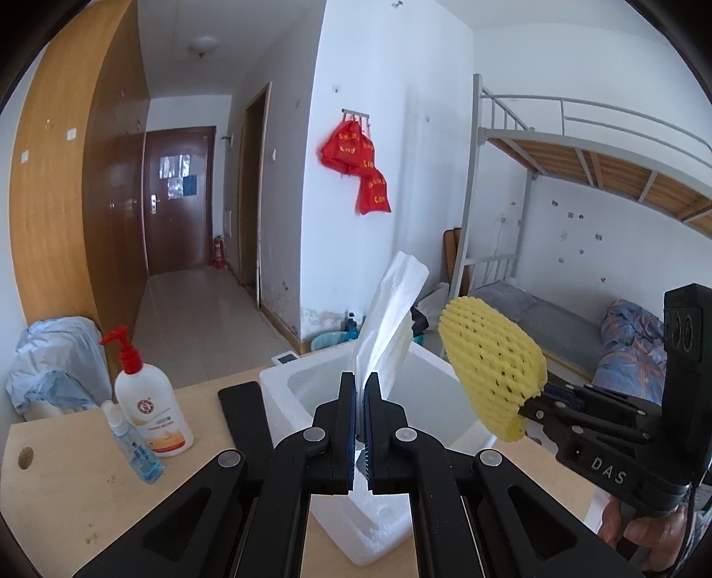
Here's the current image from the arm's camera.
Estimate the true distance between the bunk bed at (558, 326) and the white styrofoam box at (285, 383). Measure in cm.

176 cm.

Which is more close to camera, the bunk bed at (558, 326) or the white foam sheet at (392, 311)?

The white foam sheet.

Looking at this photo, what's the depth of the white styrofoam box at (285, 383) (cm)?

23 cm.

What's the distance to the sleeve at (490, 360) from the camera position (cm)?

15 cm.

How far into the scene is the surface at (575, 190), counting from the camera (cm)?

142 cm.

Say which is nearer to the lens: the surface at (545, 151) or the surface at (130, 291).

The surface at (545, 151).

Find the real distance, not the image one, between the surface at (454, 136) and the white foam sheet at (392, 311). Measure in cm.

241 cm.

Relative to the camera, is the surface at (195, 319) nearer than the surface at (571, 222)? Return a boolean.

False

